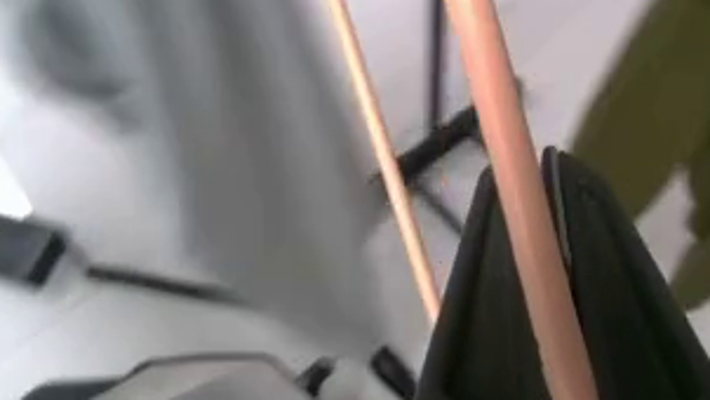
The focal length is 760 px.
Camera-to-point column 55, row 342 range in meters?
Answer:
1.25 m
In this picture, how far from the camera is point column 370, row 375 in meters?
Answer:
1.20 m
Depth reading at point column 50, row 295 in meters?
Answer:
1.28 m
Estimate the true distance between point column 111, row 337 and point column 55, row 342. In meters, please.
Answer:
0.08 m
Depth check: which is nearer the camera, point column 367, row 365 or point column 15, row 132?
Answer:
Point column 367, row 365
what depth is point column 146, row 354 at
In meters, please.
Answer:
1.23 m
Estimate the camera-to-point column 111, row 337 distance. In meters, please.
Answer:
1.25 m
